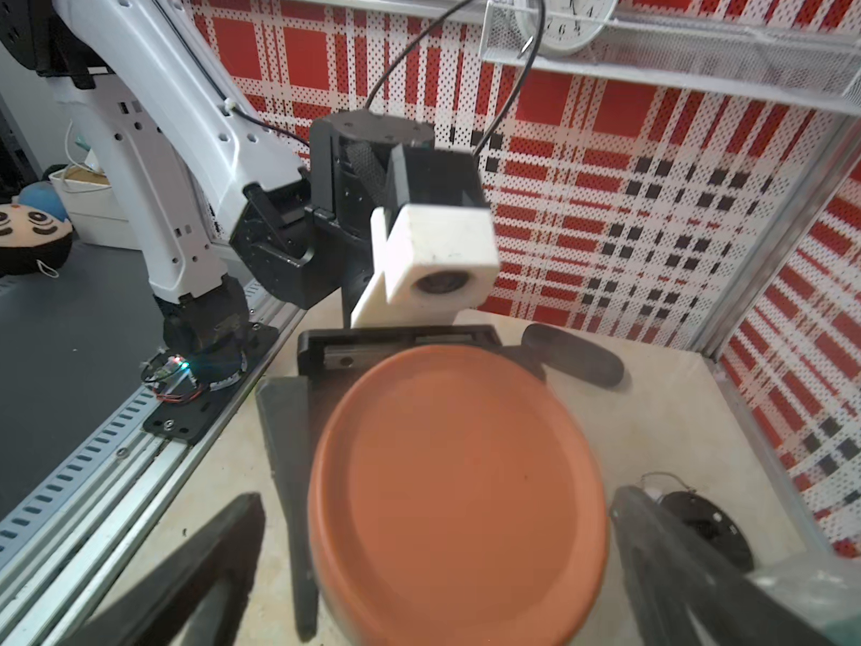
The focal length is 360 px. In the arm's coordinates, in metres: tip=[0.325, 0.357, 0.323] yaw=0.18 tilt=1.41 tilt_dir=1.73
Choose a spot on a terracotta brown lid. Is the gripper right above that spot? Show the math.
Terracotta brown lid: pixel (456, 503)
Going straight down, the gripper lands at: (435, 526)
Error right in the picture ~ 0.006 m
Error up in the picture ~ 0.006 m
Picture right, in the arm's axes = (cos(yaw), sin(yaw)) = (cos(0.18), sin(0.18)) = (0.984, 0.179)
Picture up, in the arm's axes = (-sin(yaw), cos(yaw)) = (-0.179, 0.984)
Move = error right * picture right + error up * picture up = 0.006 * (0.984, 0.179) + 0.006 * (-0.179, 0.984) = (0.005, 0.007) m
Target = tip + move = (0.325, 0.357) + (0.005, 0.007) = (0.330, 0.364) m
Length of the move = sqrt(0.005**2 + 0.007**2) = 0.009 m
Lined up (within 0.02 m)? 0.009 < 0.02, so yes
